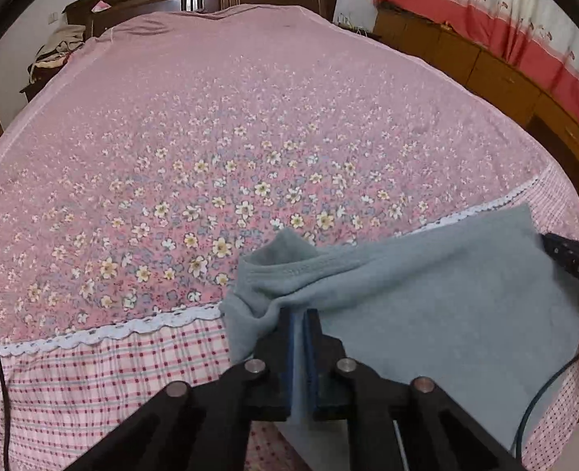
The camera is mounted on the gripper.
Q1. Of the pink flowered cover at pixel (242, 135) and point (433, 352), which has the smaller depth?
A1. Point (433, 352)

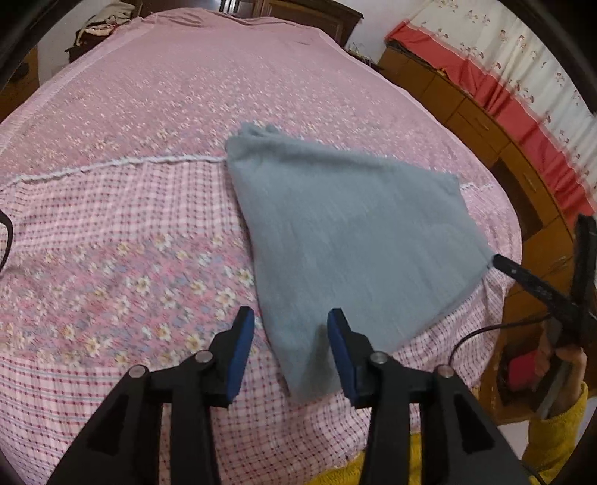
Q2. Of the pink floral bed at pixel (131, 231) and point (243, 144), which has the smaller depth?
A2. The pink floral bed at pixel (131, 231)

